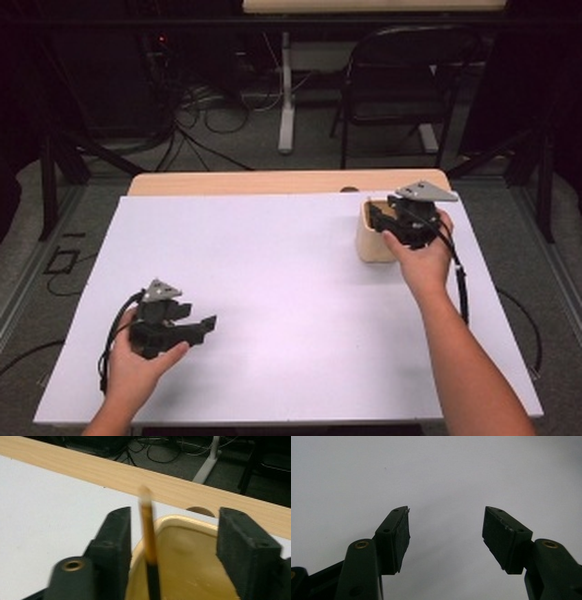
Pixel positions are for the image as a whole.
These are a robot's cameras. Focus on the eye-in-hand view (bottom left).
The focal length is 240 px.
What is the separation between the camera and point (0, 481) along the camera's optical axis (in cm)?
38.2

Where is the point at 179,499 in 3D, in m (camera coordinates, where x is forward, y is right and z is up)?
(0.381, 0.055, 0.030)

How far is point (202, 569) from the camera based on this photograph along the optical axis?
18.2 centimetres

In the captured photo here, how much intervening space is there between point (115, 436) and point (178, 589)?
158.2cm

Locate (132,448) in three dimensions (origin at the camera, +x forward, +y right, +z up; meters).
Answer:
(1.788, -0.097, 0.530)

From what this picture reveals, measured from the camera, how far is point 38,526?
1.015 ft

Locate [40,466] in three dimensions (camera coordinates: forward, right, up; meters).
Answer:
(0.450, -0.196, 0.097)

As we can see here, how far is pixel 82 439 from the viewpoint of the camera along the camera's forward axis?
5.265ft

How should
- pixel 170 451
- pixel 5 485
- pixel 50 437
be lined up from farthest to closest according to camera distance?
pixel 170 451 → pixel 50 437 → pixel 5 485

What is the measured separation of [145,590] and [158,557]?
2.9cm

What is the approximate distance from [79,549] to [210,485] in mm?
1286

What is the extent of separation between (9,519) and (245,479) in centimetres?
101.9

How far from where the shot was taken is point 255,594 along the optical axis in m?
0.073

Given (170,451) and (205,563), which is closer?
(205,563)

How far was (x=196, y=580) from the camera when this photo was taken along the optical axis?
0.623 ft

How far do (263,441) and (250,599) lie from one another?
1.047 meters

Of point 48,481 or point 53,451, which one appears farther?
point 53,451

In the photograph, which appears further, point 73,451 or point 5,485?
point 73,451

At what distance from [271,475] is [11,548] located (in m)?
0.906

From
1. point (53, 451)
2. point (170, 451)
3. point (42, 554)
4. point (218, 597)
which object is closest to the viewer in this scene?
point (218, 597)

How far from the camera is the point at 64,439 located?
1616 mm

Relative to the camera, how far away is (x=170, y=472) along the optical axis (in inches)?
61.40

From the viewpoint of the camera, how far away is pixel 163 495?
38.9 cm
